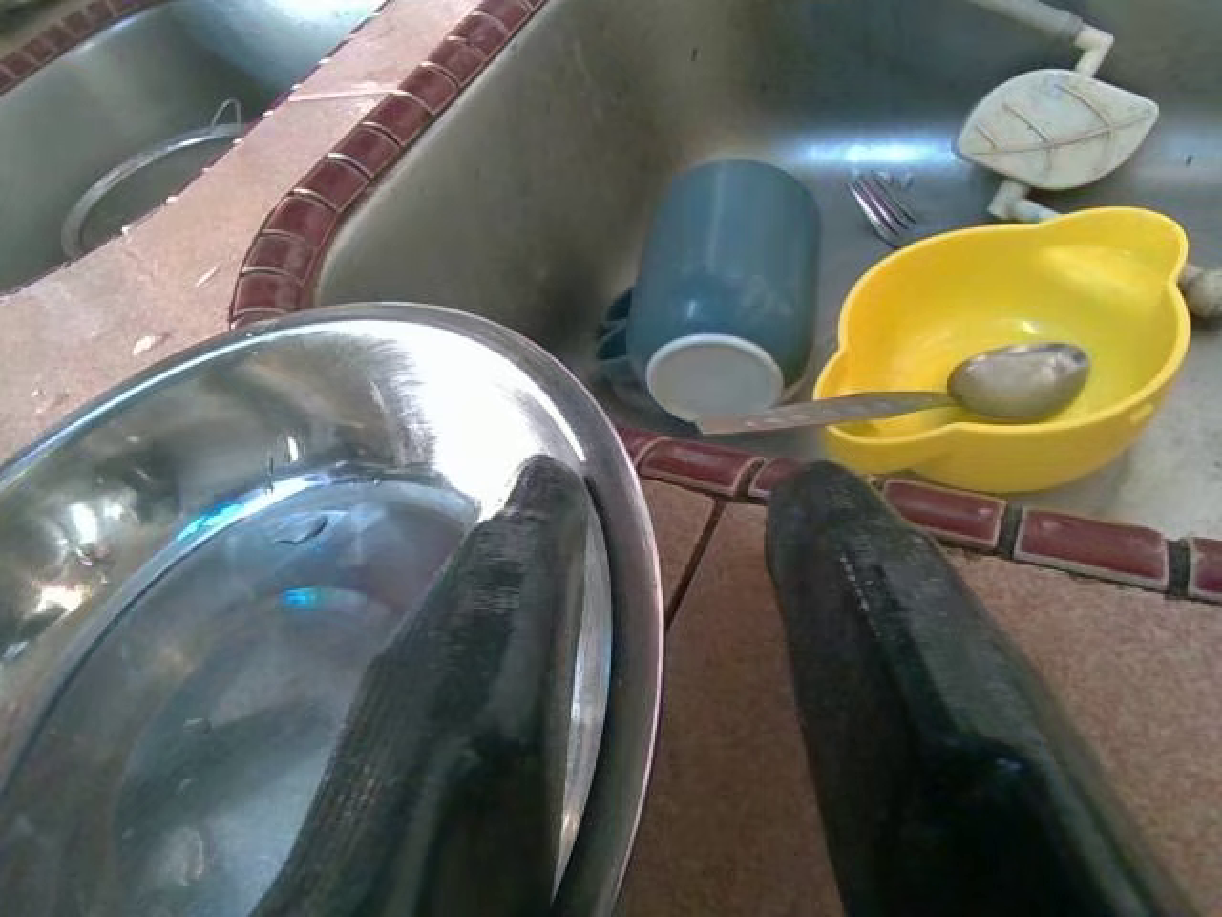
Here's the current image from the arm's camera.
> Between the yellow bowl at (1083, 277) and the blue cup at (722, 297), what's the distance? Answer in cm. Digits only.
13.1
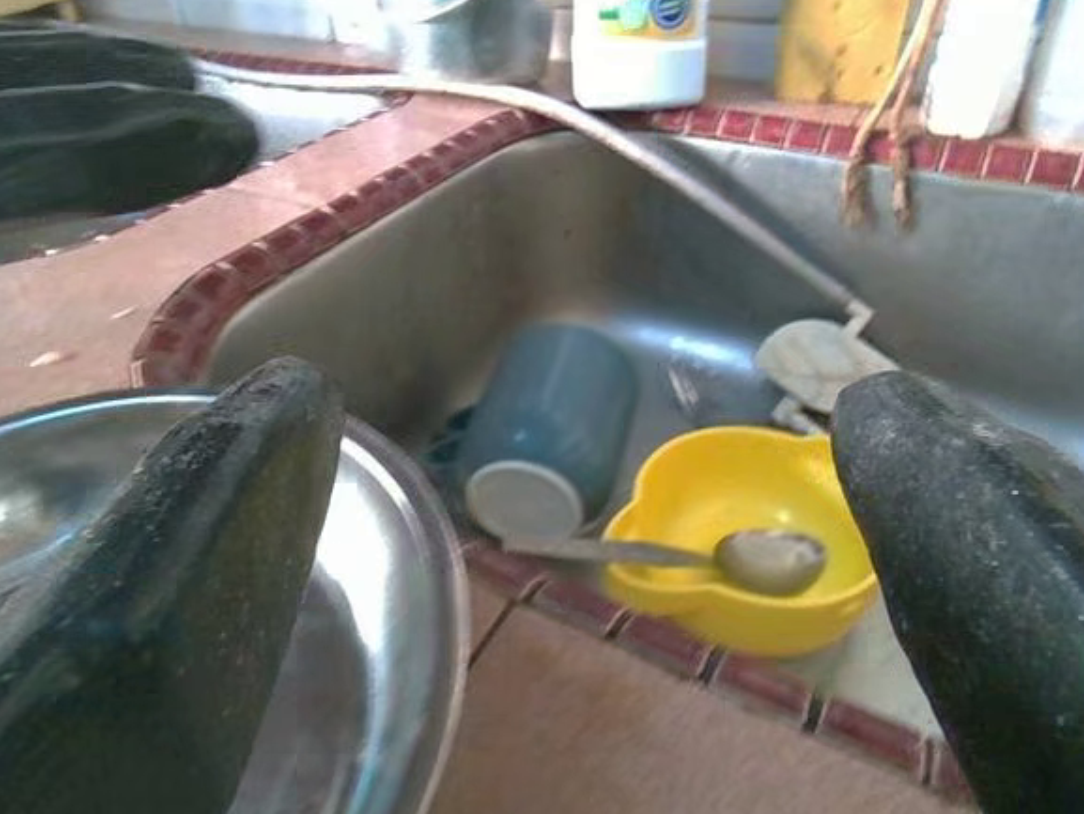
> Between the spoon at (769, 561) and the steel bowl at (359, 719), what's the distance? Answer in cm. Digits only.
23.8
